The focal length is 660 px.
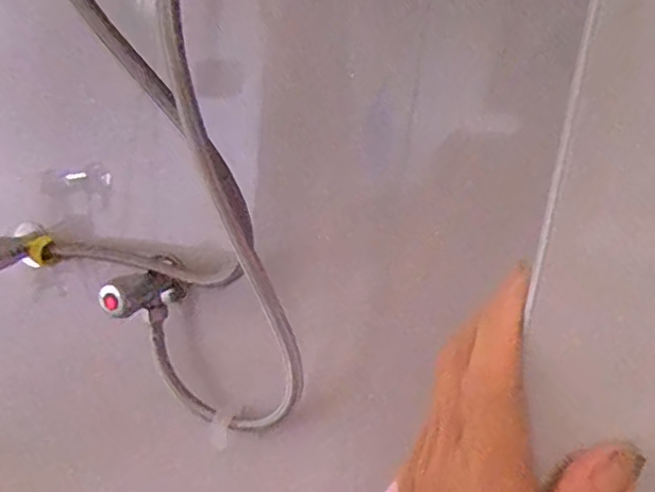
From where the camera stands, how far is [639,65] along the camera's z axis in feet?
3.825

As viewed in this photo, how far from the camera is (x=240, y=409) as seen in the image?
60.9 centimetres

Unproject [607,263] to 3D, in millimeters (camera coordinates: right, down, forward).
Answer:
(554, 35, 1295)

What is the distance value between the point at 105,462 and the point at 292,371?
2.168ft

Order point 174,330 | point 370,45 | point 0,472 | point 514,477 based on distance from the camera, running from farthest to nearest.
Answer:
point 0,472 > point 370,45 > point 174,330 > point 514,477

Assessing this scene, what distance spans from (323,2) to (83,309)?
0.547 metres

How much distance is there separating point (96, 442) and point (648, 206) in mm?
1059

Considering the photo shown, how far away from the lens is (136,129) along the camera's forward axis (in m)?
0.795

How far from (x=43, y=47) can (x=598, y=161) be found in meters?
0.937

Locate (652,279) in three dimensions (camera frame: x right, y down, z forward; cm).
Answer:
(65.3, 6.7, 131.4)

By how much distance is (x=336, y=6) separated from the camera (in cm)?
67.7

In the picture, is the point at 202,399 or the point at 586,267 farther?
the point at 586,267

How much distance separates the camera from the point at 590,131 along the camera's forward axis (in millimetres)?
1217

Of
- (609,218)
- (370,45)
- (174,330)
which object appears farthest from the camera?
(609,218)

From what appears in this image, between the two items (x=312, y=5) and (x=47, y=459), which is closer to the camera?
(x=312, y=5)

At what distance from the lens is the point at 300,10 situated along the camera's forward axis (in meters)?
0.624

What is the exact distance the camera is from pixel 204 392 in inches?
24.67

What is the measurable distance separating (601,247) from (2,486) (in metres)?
1.116

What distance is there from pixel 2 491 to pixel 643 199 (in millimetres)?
1207

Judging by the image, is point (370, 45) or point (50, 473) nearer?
point (370, 45)

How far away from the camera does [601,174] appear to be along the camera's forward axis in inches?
46.59

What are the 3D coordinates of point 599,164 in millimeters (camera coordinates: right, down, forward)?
(477, -143, 1150)

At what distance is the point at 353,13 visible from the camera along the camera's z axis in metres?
0.707
